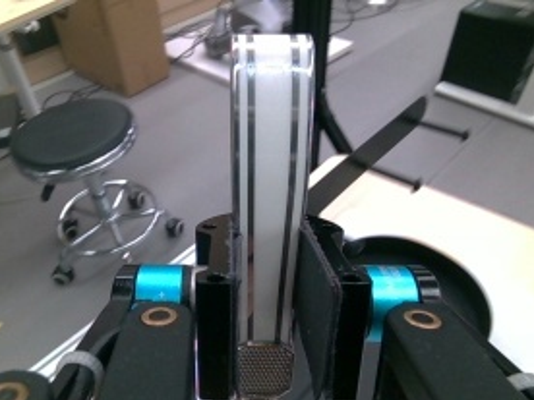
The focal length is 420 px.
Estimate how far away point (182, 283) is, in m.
0.087
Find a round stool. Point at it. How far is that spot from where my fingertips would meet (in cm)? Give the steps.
Where the fingertips would meet: pixel (260, 259), depth ≈ 11.4 cm
Round stool: pixel (72, 140), depth ≈ 101.2 cm
Forward = object depth - fingertip depth = 101.2 - 11.4 = 89.8 cm
Right of the fingertips ≈ -37.7 cm
Down from the fingertips ≈ -23.0 cm
Distance = √(forward² + right² + down²) = √(89.8² + (-37.7)² + (-23.0)²) = 100.1 cm
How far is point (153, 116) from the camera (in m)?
1.916
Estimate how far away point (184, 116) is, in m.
1.891
